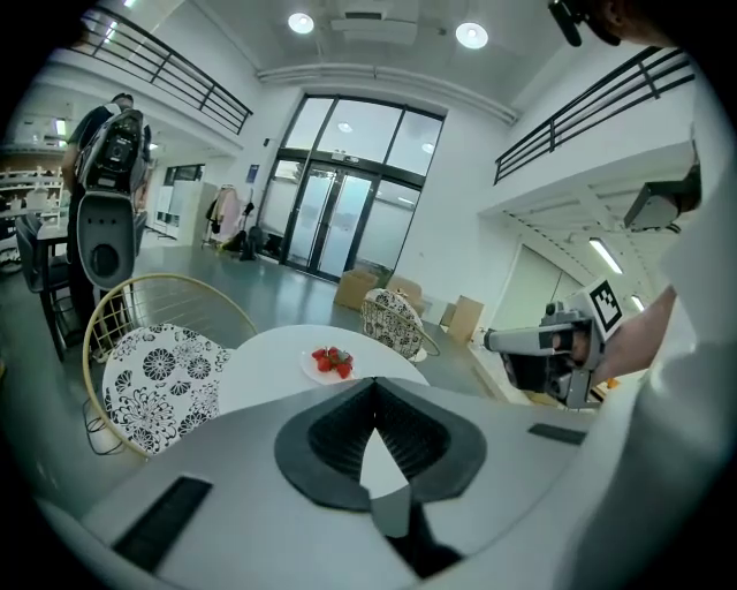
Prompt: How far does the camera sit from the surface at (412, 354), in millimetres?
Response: 730

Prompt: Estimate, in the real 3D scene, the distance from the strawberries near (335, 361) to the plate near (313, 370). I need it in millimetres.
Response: 52

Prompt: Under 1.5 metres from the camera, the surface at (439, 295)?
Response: no

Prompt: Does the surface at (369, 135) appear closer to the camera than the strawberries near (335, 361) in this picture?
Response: no

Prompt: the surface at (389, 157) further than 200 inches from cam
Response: no

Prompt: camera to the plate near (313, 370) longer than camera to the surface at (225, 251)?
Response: no

